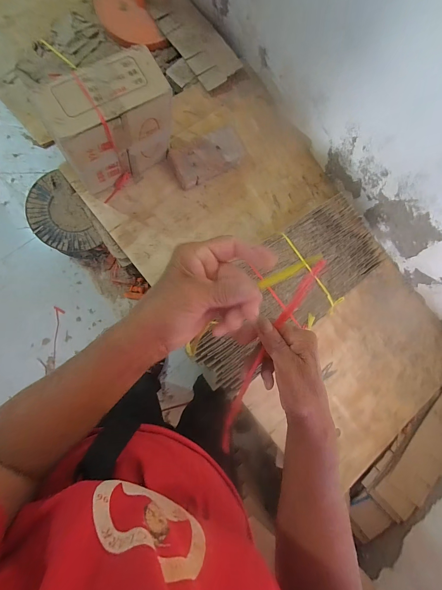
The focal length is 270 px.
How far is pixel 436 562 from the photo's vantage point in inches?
29.49

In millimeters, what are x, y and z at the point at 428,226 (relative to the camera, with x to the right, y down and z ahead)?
(614, -203, 787)

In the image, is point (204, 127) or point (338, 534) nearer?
point (338, 534)

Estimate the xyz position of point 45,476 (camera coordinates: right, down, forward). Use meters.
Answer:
(-0.174, 0.180, 0.264)

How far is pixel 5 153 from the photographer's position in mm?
884

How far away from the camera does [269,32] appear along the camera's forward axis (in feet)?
2.60

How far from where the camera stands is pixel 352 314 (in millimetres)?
956

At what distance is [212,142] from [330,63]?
0.38 meters

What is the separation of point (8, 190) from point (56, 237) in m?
0.28

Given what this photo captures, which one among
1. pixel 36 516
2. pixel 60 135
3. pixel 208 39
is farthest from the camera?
pixel 208 39

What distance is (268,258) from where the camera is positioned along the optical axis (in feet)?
2.37

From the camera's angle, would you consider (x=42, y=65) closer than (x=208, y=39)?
Yes

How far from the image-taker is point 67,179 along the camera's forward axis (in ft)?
2.62

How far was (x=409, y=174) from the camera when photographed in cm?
73.9

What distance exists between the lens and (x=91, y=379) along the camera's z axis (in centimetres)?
24.4

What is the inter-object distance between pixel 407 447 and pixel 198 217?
1080 mm

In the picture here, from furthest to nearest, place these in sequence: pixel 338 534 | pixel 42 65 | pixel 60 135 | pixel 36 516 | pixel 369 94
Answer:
pixel 42 65 → pixel 369 94 → pixel 60 135 → pixel 338 534 → pixel 36 516

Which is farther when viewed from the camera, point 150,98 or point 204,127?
point 204,127

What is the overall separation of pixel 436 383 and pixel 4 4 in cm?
199.5

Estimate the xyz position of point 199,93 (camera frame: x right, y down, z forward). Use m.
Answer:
(-0.072, -0.669, 0.883)

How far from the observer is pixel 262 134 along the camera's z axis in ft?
3.07

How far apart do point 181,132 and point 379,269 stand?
854mm

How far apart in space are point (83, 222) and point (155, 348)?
74.0 cm
